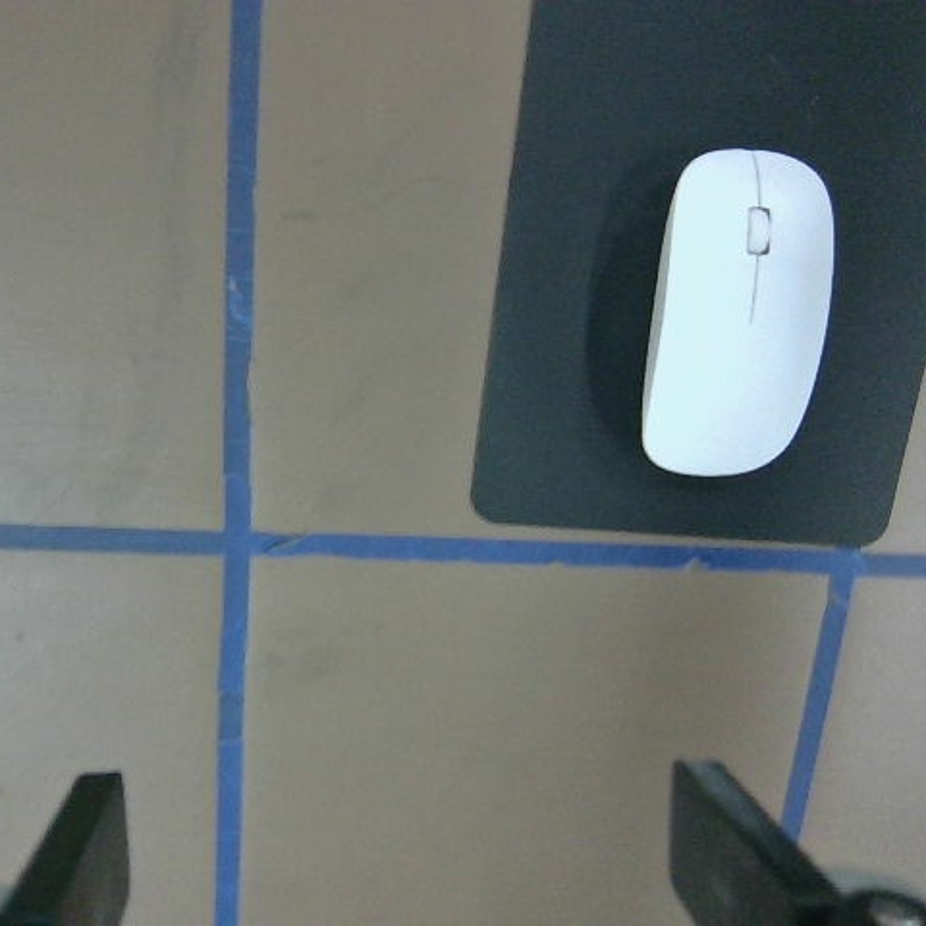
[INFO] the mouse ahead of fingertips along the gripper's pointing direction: 14 centimetres
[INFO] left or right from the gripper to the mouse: Right
